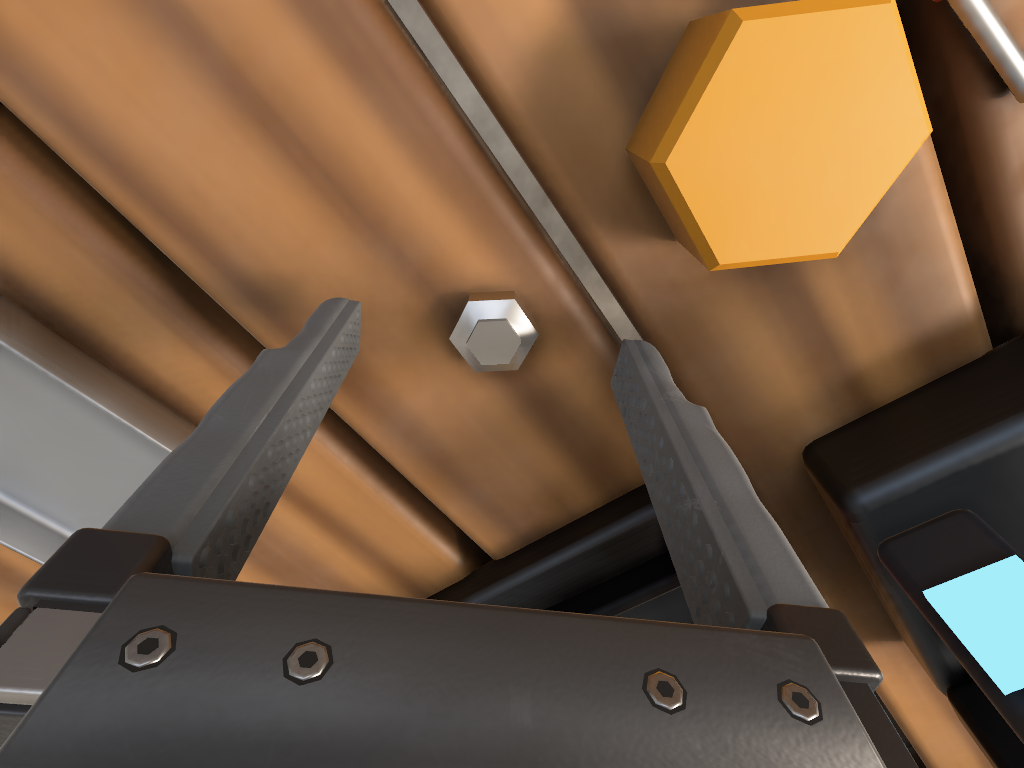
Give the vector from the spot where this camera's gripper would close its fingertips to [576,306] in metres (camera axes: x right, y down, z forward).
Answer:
(0.029, -0.014, 0.015)

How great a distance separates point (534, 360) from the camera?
19.1 centimetres

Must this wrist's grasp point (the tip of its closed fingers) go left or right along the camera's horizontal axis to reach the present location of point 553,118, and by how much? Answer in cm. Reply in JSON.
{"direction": "right", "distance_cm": 1.8}

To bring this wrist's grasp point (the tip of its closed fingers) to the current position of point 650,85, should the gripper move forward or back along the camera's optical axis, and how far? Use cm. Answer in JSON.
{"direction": "back", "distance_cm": 1.9}

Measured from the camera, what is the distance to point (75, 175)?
0.172m

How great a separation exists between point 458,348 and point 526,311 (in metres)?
0.026

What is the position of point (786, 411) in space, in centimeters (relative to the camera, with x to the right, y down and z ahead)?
(10.6, 1.1, 20.4)

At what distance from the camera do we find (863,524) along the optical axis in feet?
0.617

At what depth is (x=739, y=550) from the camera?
9.2 centimetres

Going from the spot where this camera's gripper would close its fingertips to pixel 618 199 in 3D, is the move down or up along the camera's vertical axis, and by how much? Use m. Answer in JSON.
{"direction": "up", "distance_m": 0.044}

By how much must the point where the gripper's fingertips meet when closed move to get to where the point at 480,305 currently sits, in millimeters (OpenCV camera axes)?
(-4, -13, 3)

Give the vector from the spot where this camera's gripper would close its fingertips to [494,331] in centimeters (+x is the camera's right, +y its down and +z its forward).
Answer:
(0.1, -0.4, 0.3)

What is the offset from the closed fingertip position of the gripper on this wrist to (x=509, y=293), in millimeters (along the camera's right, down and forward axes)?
(6, -17, 8)

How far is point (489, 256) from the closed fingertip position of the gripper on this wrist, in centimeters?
2.9

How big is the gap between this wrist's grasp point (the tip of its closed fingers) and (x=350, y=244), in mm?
55

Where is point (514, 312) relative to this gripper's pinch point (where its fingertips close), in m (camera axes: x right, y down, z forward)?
(0.007, -0.011, 0.004)

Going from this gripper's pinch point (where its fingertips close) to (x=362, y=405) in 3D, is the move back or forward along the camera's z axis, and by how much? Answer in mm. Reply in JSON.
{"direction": "forward", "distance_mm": 32}

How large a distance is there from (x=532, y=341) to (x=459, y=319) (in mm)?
25

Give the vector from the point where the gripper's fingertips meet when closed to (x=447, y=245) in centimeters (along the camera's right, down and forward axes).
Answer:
(-1.4, -3.2, 0.2)

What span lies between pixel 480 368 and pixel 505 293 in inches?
1.06
